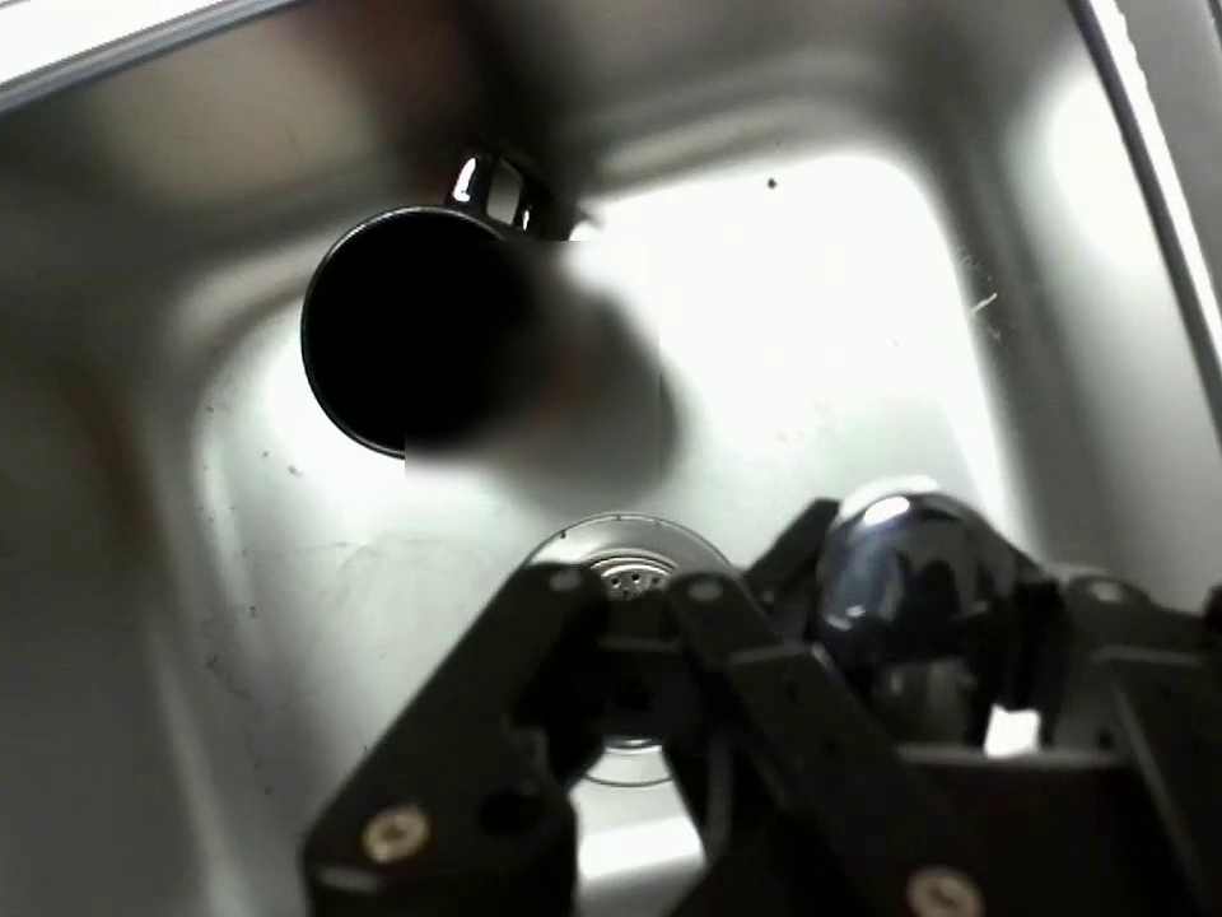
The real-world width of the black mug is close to 0.092 meters.
